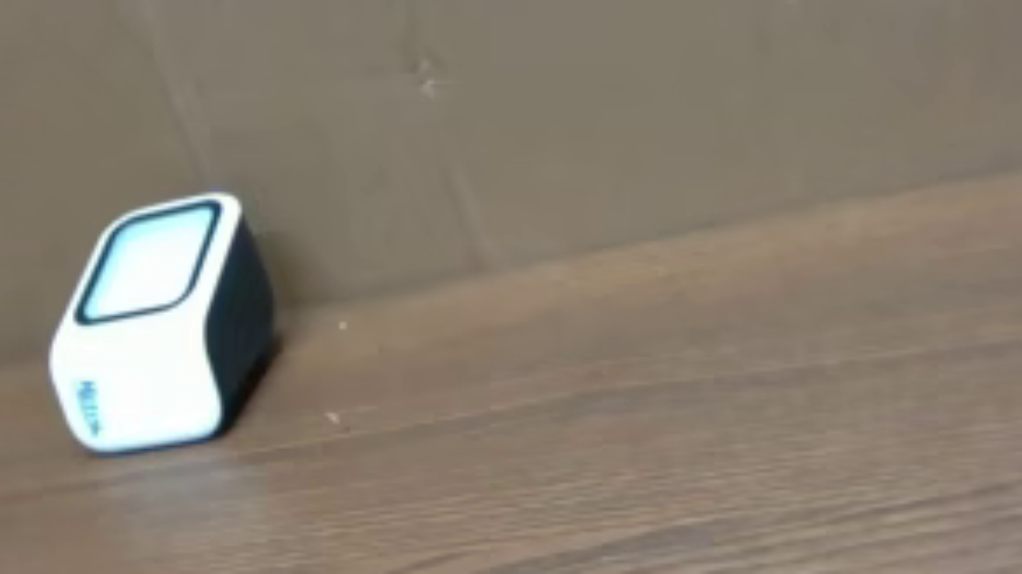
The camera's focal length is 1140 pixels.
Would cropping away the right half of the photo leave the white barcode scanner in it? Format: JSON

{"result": "yes"}

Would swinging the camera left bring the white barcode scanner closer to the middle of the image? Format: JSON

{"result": "yes"}

